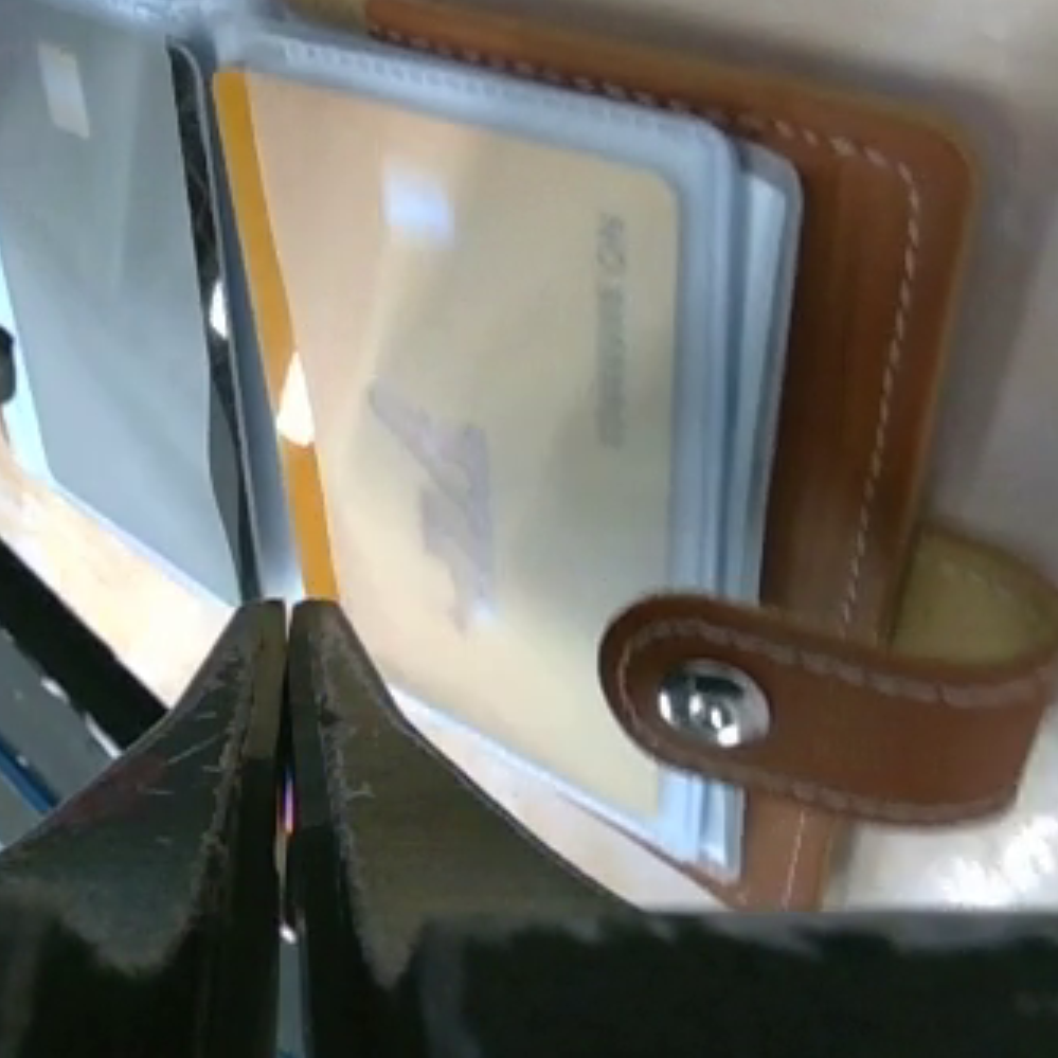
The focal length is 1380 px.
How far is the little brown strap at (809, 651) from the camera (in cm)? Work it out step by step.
Physical size ≈ 3.4 cm
Endpoints: (634, 605), (1043, 712)
Size in pixels = sqrt((1043 - 634)^2 + (712 - 605)^2) = 423 px
Distance = focal length * physical size / size in pixels = 1380 * 3.4 / 423 = 11.1 cm
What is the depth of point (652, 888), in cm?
17.7
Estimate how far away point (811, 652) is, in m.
0.113
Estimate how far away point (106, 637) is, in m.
0.283
